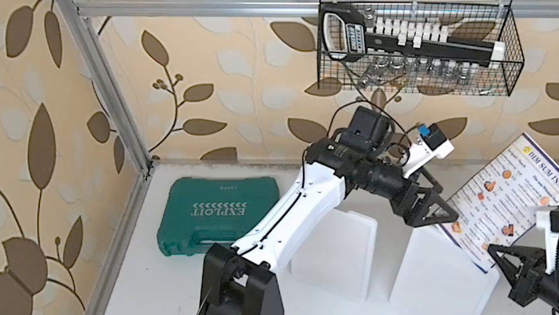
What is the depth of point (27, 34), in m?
0.841
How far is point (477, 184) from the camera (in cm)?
81.0
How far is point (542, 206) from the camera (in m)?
0.729
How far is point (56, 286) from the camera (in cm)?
92.0
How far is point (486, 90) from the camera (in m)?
0.895
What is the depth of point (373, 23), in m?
0.833
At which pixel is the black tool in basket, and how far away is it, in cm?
(348, 28), 85.1 cm
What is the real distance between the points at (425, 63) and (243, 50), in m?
0.388
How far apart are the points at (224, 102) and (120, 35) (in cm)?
24.6
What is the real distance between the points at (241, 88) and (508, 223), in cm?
65.9
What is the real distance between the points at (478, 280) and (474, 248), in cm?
5.0
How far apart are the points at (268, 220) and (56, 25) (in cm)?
65.8
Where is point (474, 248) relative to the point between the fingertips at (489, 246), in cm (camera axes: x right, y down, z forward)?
-2.0, 0.4, 1.6
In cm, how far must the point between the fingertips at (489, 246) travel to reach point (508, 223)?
4.9
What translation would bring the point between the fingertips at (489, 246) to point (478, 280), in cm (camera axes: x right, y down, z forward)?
-1.6, 5.4, 0.9
